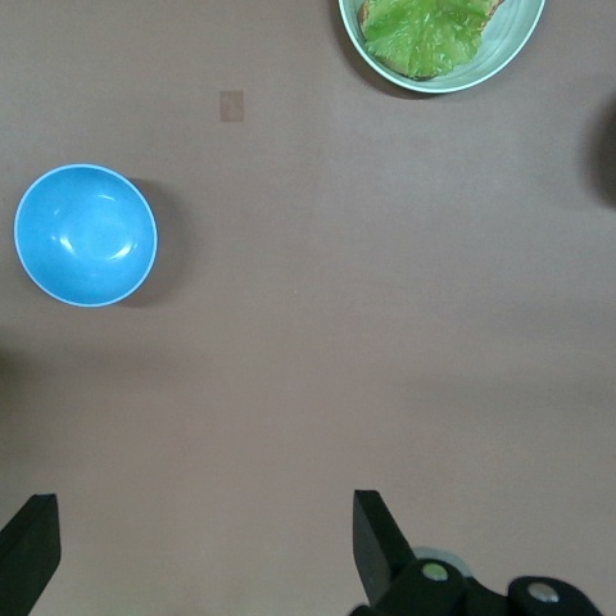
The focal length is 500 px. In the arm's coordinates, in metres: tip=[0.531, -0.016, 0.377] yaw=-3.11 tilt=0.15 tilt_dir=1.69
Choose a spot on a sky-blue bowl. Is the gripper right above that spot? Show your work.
Sky-blue bowl: pixel (84, 223)
Where the gripper would land: (225, 288)
Offset right in the image ≈ -0.144 m
Offset up in the image ≈ 0.073 m
Image right, in the arm's axes = (cos(yaw), sin(yaw)) = (cos(-3.11), sin(-3.11)) = (-1.000, -0.032)
Image up, in the arm's axes = (-sin(yaw), cos(yaw)) = (0.032, -1.000)
Move = offset right × image right + offset up × image up = -0.144 × (-1.000, -0.032) + 0.073 × (0.032, -1.000) = (0.146, -0.068) m
New position = tip + move = (0.531, -0.016) + (0.146, -0.068) = (0.677, -0.084) m
Distance to move = √(0.146² + (-0.068)²) = 0.161 m
Lined up (within 0.02 m)? 0.161 ≥ 0.02, so no
